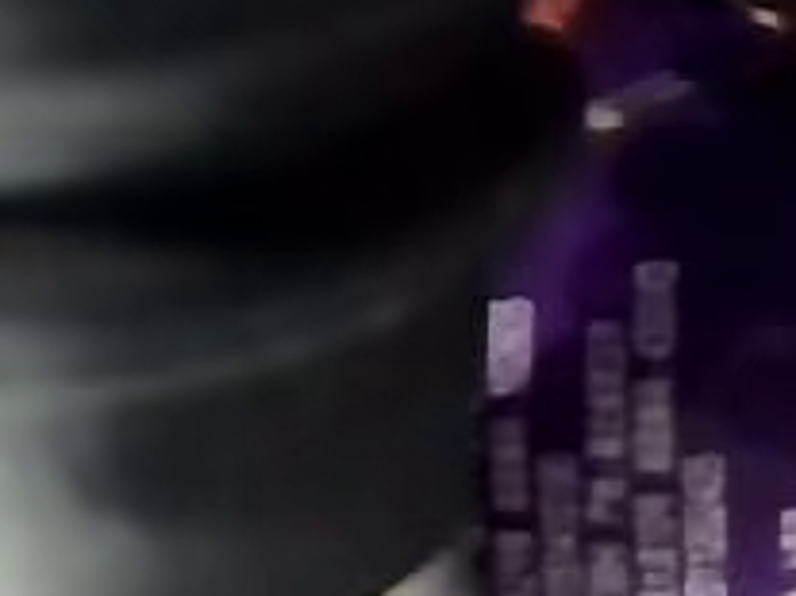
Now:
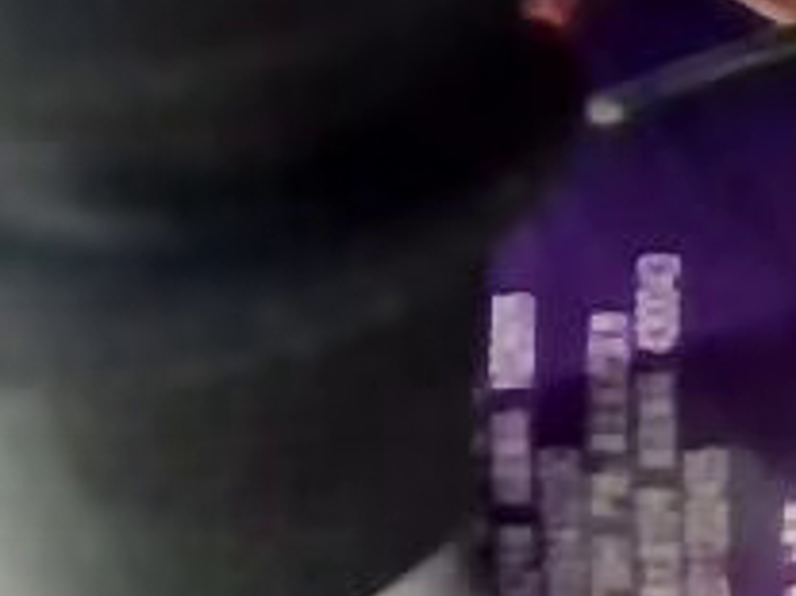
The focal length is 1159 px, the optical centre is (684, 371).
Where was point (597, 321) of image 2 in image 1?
moved
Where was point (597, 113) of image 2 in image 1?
on the gripper
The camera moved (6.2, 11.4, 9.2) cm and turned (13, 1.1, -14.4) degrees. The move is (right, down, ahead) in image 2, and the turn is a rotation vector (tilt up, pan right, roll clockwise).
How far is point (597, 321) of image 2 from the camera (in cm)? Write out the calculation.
In image 1: it moved, so can't triangulate
Depth by eye ≈ 7.7 cm
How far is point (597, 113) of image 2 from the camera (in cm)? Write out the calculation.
In image 1: it moves with the camera, so can't triangulate
Depth by eye ≈ 7.9 cm
